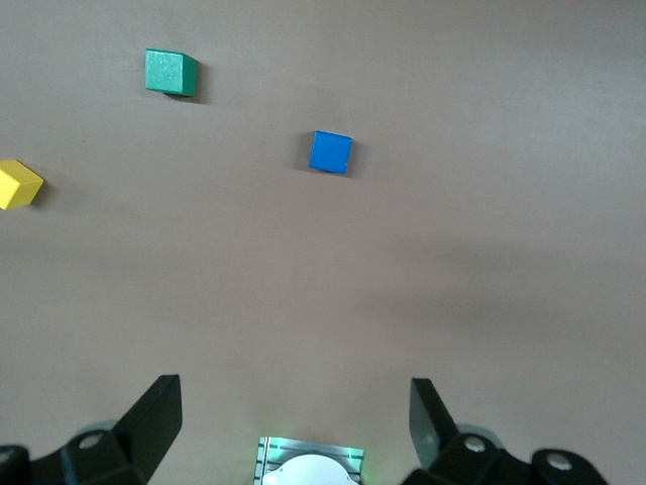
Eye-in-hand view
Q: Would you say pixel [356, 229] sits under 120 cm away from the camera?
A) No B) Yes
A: B
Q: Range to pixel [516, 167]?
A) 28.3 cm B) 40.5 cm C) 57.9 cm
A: C
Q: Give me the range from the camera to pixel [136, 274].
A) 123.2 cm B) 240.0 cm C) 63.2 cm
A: C
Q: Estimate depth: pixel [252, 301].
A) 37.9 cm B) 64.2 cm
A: B
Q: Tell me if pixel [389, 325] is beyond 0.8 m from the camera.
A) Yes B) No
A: B
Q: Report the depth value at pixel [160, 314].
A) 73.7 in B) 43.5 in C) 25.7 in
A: C
